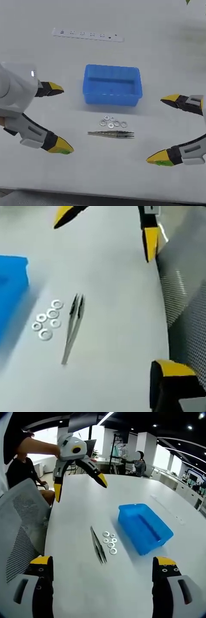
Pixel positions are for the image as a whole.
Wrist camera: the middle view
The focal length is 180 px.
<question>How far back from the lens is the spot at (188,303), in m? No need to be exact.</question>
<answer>0.30 meters</answer>
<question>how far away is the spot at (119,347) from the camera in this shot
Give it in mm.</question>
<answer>239 millimeters</answer>
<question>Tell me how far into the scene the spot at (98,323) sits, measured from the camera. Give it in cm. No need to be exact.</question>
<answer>26 centimeters</answer>
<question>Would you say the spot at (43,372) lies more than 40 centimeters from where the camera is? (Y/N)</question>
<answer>N</answer>
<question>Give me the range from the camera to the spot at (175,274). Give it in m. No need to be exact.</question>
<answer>0.35 meters</answer>
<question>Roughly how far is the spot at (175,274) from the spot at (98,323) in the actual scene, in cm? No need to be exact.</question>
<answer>21 centimeters</answer>
